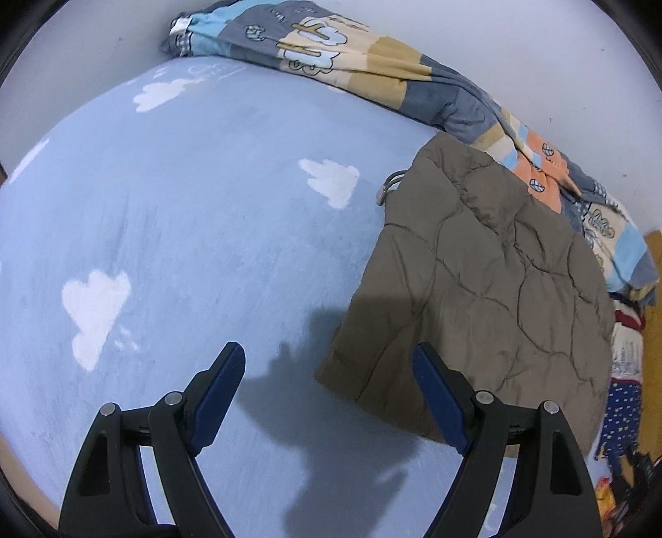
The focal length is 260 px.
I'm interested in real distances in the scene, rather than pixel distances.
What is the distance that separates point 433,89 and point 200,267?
1.632ft

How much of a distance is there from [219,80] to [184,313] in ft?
1.461

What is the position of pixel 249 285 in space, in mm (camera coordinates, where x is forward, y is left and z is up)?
(207, 67, -7)

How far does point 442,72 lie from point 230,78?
0.414 m

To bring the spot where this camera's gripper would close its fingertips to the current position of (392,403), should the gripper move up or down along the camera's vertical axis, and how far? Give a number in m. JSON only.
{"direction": "down", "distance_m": 0.051}

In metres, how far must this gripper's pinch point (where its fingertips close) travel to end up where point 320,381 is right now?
0.051

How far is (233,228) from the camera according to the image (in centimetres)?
22.5

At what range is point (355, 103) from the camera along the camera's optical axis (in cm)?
40.1

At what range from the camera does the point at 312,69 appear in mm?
385

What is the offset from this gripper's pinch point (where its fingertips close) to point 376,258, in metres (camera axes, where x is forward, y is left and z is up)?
(0.036, -0.032, 0.047)

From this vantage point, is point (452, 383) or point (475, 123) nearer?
point (452, 383)

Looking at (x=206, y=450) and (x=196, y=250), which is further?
(x=196, y=250)

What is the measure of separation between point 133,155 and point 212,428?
338 mm

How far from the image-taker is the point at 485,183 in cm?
20.2

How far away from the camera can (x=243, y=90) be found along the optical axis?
1.113 ft

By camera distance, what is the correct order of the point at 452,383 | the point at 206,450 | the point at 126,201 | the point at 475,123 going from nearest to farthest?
the point at 452,383 < the point at 206,450 < the point at 126,201 < the point at 475,123

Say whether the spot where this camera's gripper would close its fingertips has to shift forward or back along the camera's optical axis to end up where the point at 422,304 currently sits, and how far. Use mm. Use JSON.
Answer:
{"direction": "forward", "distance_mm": 26}

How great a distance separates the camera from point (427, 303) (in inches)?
6.19

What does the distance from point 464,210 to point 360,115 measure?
300mm

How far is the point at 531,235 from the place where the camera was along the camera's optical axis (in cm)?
22.2

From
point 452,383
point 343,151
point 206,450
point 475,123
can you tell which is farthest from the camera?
point 475,123

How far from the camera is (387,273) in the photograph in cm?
16.1

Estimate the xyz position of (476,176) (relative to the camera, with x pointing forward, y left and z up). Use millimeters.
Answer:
(205, -143, 98)

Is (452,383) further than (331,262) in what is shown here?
No

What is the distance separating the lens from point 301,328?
0.668ft

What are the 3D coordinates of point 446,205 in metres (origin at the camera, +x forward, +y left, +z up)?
(0.191, -0.097, 0.059)

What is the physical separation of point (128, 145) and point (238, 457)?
38.6cm
